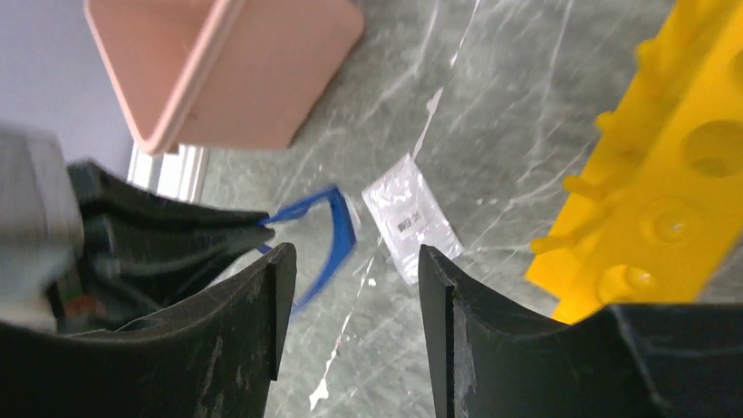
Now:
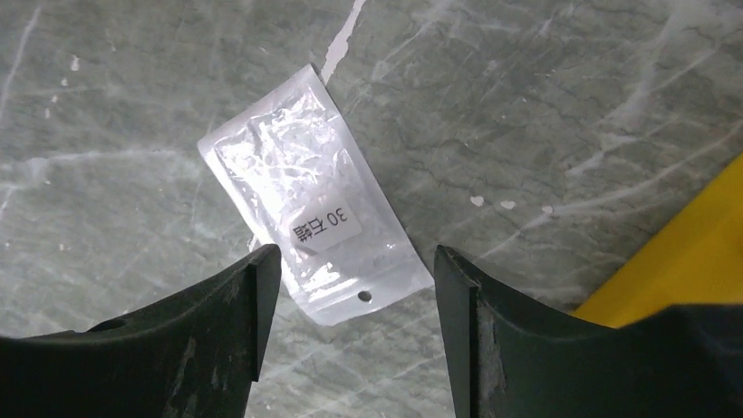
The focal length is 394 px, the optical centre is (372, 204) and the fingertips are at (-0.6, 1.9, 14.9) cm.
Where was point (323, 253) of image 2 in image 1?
[410, 237]
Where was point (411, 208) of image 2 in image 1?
[451, 209]
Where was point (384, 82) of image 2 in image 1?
[436, 155]
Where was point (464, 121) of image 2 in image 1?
[468, 167]
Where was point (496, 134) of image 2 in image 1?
[483, 170]
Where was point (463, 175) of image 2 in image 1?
[472, 189]
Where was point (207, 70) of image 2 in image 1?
[369, 161]
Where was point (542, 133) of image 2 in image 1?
[502, 165]
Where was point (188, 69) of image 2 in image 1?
[362, 162]
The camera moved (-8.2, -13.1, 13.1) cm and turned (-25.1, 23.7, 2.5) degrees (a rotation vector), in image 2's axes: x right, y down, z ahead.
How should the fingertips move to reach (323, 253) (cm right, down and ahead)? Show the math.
Same point in image 1: (410, 237)
Lens distortion: small
Corrected for the turn = (410, 237) rotated by (25.1, -23.7, -2.5) degrees = (234, 55)
Shift in y = 55 - 253 = -198 px
Pixels from centre = 55 - 204 = -149 px
Depth = (focal length × move down - pixels from centre × move ahead) / shift = (394 × (-13.1) - (-149) × 13.1) / (-198) = (-5161.4 - (-1951.9)) / (-198) = -3209.5 / (-198) = 16.2 cm
Right of the camera = (x - centre x) × depth / focal length = (323 - 372) × 16.2 / 394 = -2.0 cm
Down from the camera = (y - centre y) × depth / focal length = (253 - 204) × 16.2 / 394 = 2.0 cm
Offset = (right, down, depth) - fingertips = (-2.0, 2.0, 16.2) - (-0.6, 1.9, 14.9) = (-1.4, 0.1, 1.3) cm
Between the fingers? maybe
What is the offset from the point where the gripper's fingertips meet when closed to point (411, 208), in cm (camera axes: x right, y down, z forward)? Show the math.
Same point in image 1: (451, 209)
Lens distortion: small
Corrected for the turn = (451, 209) rotated by (25.1, -23.7, -2.5) degrees = (278, 22)
Shift in y = 22 - 208 = -186 px
Pixels from centre = 22 - 204 = -182 px
Depth = (focal length × move down - pixels from centre × move ahead) / shift = (394 × (-13.1) - (-182) × 13.1) / (-186) = (-5161.4 - (-2384.2)) / (-186) = -2777.2 / (-186) = 14.9 cm
Right of the camera = (x - centre x) × depth / focal length = (411 - 372) × 14.9 / 394 = 1.5 cm
Down from the camera = (y - centre y) × depth / focal length = (208 - 204) × 14.9 / 394 = 0.2 cm
Offset = (right, down, depth) - fingertips = (1.5, 0.2, 14.9) - (-0.6, 1.9, 14.9) = (2.1, -1.7, 0.0) cm
Between the fingers? maybe
